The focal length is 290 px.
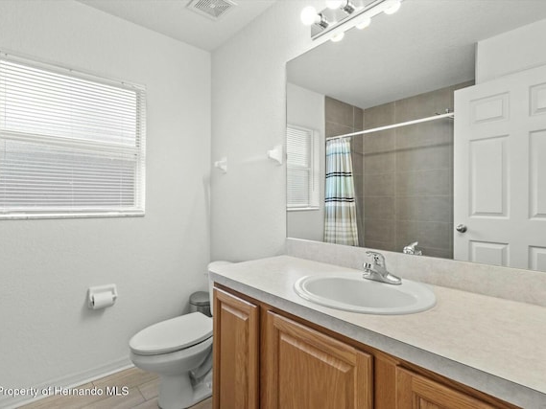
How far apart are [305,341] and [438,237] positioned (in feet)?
2.34

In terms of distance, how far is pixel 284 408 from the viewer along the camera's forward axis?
1.02 meters

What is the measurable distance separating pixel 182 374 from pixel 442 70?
2.08 m

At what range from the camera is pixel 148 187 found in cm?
217

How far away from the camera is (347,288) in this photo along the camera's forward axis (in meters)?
1.29

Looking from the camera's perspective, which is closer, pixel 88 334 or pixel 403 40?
pixel 403 40

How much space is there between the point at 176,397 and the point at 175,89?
7.21 ft

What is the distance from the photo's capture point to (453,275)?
1.16 m

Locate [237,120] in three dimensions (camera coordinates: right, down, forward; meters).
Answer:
(-0.28, -0.66, 2.23)

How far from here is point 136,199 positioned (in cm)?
216

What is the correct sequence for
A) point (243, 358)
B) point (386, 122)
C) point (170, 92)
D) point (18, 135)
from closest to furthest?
point (243, 358) → point (386, 122) → point (18, 135) → point (170, 92)

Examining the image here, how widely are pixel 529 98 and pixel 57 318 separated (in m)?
2.64

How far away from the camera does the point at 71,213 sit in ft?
6.10

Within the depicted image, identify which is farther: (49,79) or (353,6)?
(49,79)

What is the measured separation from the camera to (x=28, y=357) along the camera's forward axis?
1.70 meters

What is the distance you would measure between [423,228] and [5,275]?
7.49 ft

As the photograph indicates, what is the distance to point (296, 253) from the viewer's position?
1.80m

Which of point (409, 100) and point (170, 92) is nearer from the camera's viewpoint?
point (409, 100)

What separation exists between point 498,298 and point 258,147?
1551 mm

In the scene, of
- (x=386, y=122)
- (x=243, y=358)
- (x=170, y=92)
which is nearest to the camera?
(x=243, y=358)

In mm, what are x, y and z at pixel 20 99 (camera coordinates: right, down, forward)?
(-1543, -645, 1702)

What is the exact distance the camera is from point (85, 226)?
1906 mm

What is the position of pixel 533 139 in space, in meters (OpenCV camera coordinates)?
(0.88, -0.22, 0.99)
